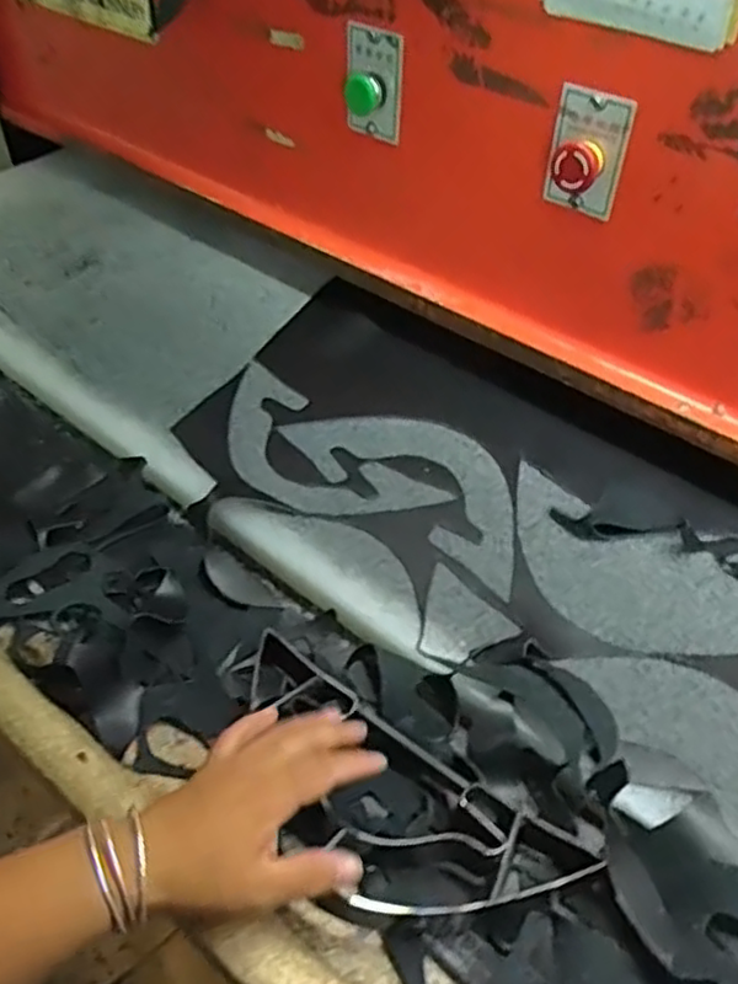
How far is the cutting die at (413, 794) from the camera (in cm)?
51.7
